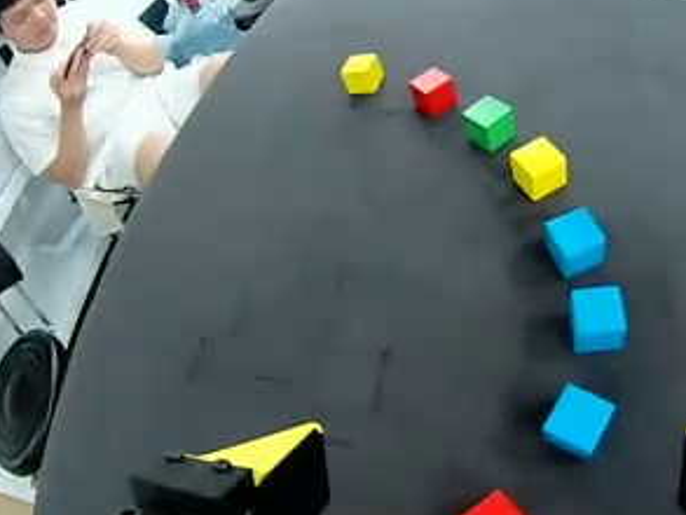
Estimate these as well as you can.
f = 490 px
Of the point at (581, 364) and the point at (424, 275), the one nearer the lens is the point at (581, 364).
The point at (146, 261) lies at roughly 49 cm from the camera.
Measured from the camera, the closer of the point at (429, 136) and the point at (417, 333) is the point at (417, 333).
